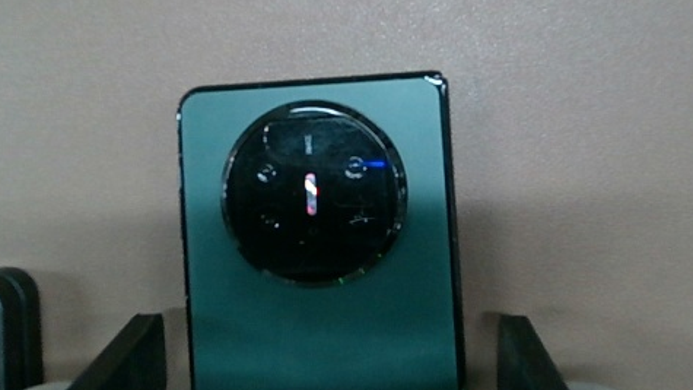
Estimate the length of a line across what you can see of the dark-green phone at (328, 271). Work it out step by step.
Real size ≈ 6.8 cm
Edges: (186, 280), (457, 263)
Size in pixels = √((457 - 186)² + (280 - 263)²) = 272 px
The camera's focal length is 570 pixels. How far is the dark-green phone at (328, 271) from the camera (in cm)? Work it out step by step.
Distance from the camera = focal length × real size / size in pixels = 570 × 6.8 / 272 = 14.2 cm
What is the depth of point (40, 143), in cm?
15.9
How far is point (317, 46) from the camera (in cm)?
15.8
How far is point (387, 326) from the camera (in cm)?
13.9
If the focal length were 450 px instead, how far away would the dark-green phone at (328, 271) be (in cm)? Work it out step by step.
Distance from the camera = focal length × real size / size in pixels = 450 × 6.8 / 272 = 11.2 cm
